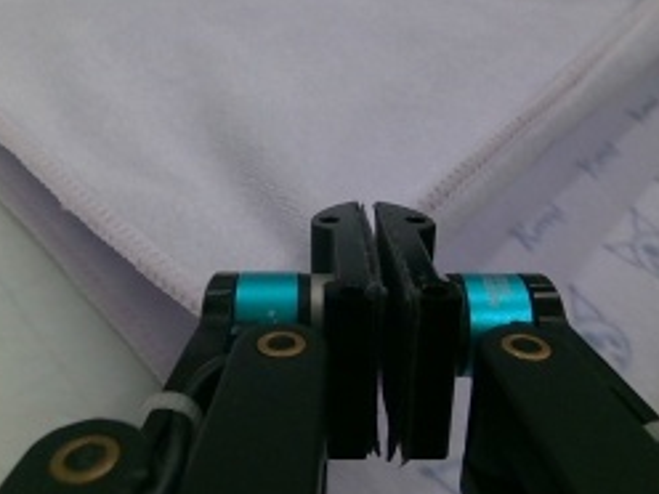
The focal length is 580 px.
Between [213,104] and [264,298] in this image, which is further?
[213,104]

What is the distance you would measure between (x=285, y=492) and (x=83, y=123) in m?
0.147

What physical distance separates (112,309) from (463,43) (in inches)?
7.51

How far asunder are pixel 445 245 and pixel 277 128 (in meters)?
0.064

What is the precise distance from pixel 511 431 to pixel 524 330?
16 mm

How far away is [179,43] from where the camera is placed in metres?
0.201

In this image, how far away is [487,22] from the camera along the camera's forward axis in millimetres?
267

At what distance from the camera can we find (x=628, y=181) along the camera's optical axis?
0.226 metres

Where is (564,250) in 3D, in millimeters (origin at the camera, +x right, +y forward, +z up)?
(77, 191, -1)

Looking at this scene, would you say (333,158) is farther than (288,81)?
No

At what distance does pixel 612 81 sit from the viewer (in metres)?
0.250

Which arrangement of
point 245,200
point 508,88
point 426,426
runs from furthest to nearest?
point 508,88 → point 245,200 → point 426,426

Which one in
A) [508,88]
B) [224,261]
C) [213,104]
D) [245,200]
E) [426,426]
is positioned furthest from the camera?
[508,88]

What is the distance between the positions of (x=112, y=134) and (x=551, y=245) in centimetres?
14.3

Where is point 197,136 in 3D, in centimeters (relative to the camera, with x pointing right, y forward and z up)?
(-4.0, 17.4, 3.4)

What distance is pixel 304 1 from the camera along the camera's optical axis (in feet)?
0.790

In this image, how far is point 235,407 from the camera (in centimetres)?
6.1

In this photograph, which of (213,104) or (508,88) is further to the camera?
(508,88)

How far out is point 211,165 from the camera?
168 mm

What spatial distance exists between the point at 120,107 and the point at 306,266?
0.262 ft

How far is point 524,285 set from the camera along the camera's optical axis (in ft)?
0.279

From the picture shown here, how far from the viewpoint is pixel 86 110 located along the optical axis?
0.171 m

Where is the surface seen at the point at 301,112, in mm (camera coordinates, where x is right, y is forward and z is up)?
(-10, 193, 45)
